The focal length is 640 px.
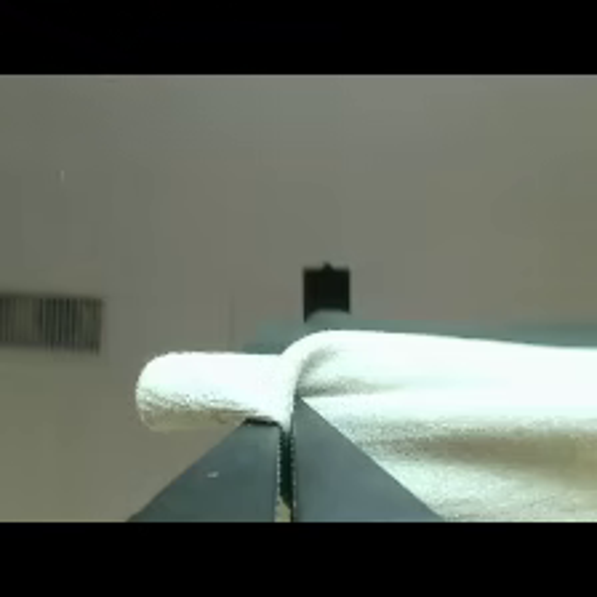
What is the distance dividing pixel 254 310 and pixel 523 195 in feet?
0.428

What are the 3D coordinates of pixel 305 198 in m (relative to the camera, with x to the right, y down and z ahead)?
(0.012, -0.051, 0.294)

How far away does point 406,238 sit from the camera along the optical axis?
0.948 ft

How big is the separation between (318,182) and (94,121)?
111mm

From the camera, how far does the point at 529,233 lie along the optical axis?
11.12 inches

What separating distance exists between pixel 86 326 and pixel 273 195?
10.9cm

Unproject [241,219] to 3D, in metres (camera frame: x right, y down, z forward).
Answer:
(-0.017, -0.041, 0.297)

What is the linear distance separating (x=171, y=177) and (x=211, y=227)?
0.031 metres

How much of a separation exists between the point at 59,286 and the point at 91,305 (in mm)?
18

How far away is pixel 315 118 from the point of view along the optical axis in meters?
0.293

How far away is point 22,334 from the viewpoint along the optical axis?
0.312 m

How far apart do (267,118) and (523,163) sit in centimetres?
11.6

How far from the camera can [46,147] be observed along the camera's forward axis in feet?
1.014

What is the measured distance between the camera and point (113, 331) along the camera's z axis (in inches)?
12.02

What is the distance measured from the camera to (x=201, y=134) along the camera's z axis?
0.299 meters

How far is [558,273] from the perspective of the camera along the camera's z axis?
0.281 meters

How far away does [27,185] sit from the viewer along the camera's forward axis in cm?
31.0

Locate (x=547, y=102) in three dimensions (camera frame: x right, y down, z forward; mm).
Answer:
(118, -91, 281)
